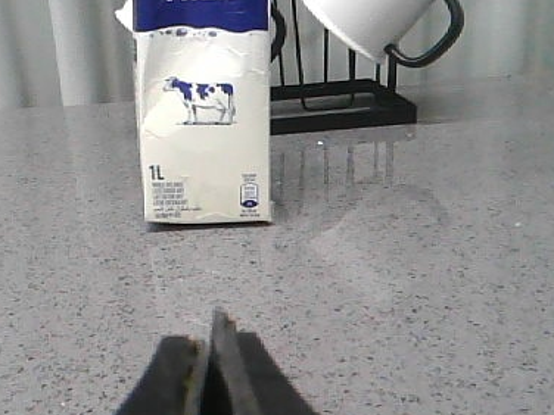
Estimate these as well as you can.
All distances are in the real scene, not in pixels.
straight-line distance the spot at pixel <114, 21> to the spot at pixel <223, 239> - 41.2 cm.
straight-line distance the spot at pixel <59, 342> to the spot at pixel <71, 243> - 11.0 cm.
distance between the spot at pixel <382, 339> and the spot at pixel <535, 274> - 9.6 cm.
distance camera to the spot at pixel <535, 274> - 35.6 cm.
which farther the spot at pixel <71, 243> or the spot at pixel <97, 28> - The spot at pixel <97, 28>.
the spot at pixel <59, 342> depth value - 30.5 cm.
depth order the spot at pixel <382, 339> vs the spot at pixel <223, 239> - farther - The spot at pixel <223, 239>.
